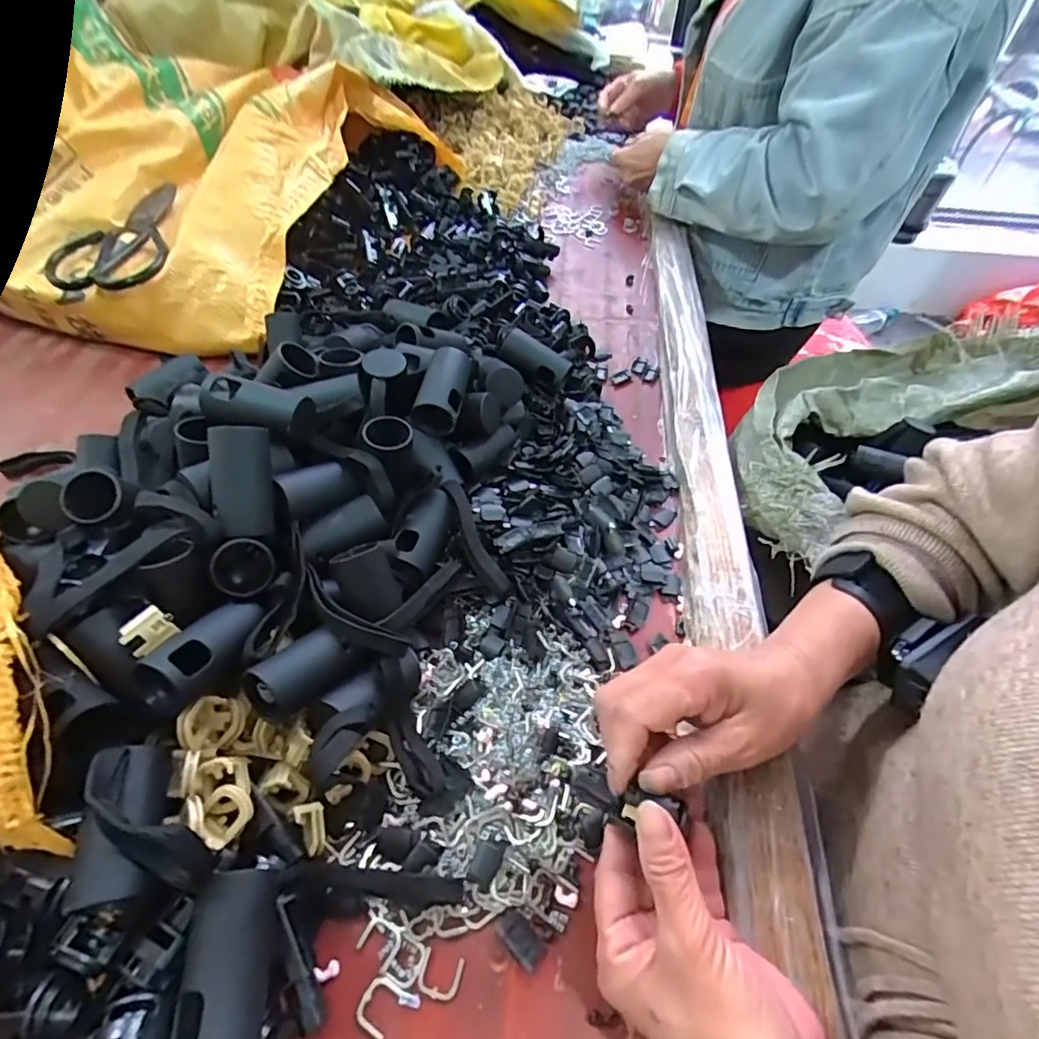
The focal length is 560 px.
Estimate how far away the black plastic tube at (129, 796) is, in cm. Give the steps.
Edges: (134, 745), (105, 904)
Actual size parallel to the image plane ≈ 7.1 cm
Apparent size = √((134 - 105)² + (904 - 745)²) = 162 px
Distance from the camera = focal length × actual size / apparent size = 560 × 7.1 / 162 = 24.5 cm
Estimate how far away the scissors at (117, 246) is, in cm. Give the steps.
Edges: (42, 271), (177, 190)
Actual size parallel to the image plane ≈ 15.6 cm
Apparent size = √((177 - 42)² + (271 - 190)²) = 157 px
Distance from the camera = focal length × actual size / apparent size = 560 × 15.6 / 157 = 55.6 cm
